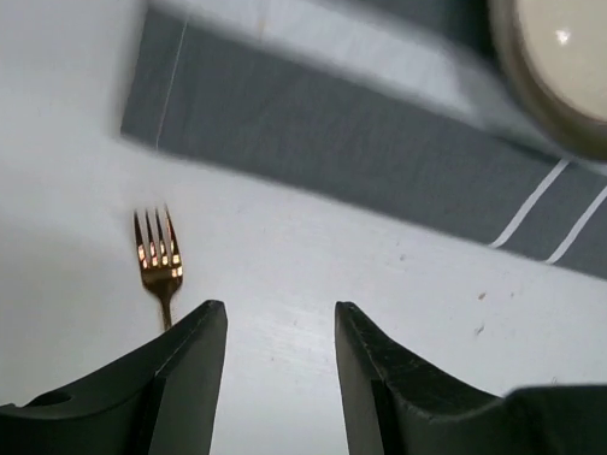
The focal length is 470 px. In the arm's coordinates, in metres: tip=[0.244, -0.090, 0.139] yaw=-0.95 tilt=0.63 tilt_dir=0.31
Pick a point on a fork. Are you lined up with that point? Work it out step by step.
Fork: pixel (160, 263)
Going straight down, the gripper lands at: (236, 221)
Gap right in the image ≈ -0.044 m
Gap up in the image ≈ -0.022 m
Image right, in the arm's axes = (cos(yaw), sin(yaw)) = (cos(-0.95), sin(-0.95)) = (0.582, -0.813)
Image up, in the arm's axes = (-sin(yaw), cos(yaw)) = (0.813, 0.582)
Move = gap right · image right + gap up · image up = -0.044 · (0.582, -0.813) + (-0.022) · (0.813, 0.582) = (-0.043, 0.023) m
Goal = tip + move = (0.244, -0.090) + (-0.043, 0.023) = (0.201, -0.067) m
Distance to move = √((-0.043)² + 0.023²) = 0.049 m
Lined up (within 0.02 m)? 0.049 ≥ 0.02, so no
